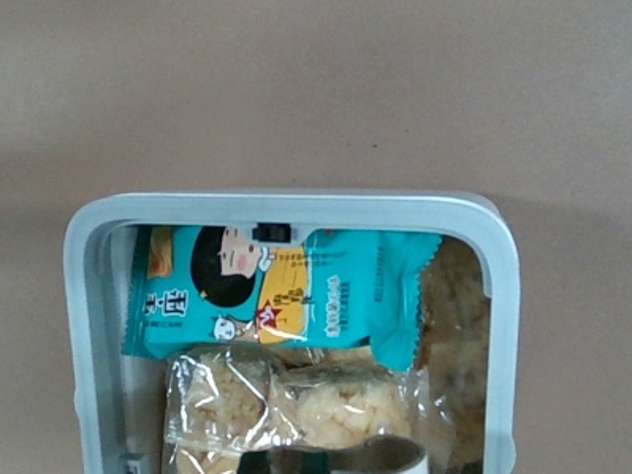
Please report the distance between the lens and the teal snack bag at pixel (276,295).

Maybe 204 millimeters.

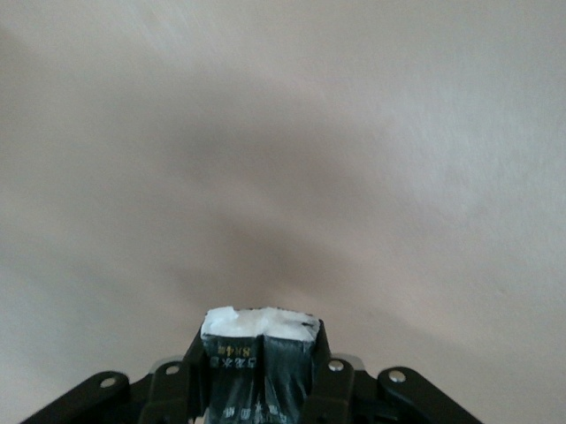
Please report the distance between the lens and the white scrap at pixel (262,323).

Maybe 128 millimeters.

